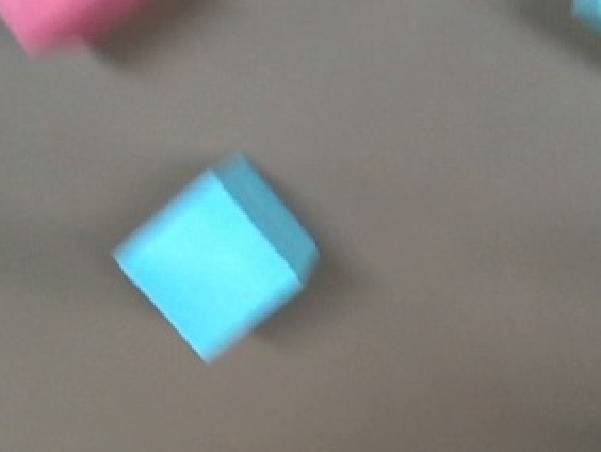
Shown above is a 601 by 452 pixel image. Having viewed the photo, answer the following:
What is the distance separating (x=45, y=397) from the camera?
461 millimetres

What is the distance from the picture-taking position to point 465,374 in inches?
16.65

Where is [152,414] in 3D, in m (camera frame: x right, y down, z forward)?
(-0.082, 0.105, 0.455)

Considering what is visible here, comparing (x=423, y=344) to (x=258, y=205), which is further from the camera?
(x=423, y=344)

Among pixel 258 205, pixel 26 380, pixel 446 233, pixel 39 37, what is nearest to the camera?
pixel 39 37

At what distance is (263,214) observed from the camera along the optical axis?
379 millimetres

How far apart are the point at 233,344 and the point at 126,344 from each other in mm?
59

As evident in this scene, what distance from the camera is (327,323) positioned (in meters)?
0.428

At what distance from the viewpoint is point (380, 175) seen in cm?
40.7

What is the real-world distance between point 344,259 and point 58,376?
0.570 ft

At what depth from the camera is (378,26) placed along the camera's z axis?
392 millimetres

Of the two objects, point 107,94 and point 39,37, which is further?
point 107,94

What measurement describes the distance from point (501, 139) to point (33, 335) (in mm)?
268

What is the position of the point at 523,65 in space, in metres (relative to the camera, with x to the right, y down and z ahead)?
(0.102, -0.073, 0.386)

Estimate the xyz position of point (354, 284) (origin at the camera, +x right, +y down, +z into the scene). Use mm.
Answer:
(28, 30, 421)

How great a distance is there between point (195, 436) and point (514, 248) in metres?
0.202

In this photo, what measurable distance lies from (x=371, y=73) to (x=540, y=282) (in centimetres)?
13.1

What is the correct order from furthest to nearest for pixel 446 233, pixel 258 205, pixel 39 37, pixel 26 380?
pixel 26 380 > pixel 446 233 > pixel 258 205 > pixel 39 37

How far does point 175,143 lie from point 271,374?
5.07 inches

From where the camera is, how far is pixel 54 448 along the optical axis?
46.8 cm

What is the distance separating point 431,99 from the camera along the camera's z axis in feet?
1.298

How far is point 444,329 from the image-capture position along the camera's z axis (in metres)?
0.419

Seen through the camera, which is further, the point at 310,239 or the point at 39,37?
the point at 310,239
